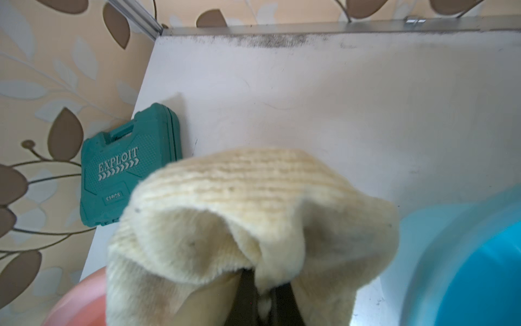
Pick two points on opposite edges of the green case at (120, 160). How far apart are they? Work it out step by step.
True size ≈ 26.9 cm
Opposite edges: (80, 201), (171, 111)
Size in the image = √((171 - 80)² + (201 - 111)²) = 128 px
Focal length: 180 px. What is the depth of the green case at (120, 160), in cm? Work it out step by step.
Depth = focal length · true size / size in the image = 180 · 26.9 / 128 = 37.8 cm
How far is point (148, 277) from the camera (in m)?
0.079
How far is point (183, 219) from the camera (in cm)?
6.4
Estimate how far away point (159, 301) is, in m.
0.085
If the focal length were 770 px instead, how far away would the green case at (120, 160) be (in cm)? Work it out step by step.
Depth = focal length · true size / size in the image = 770 · 26.9 / 128 = 161.8 cm
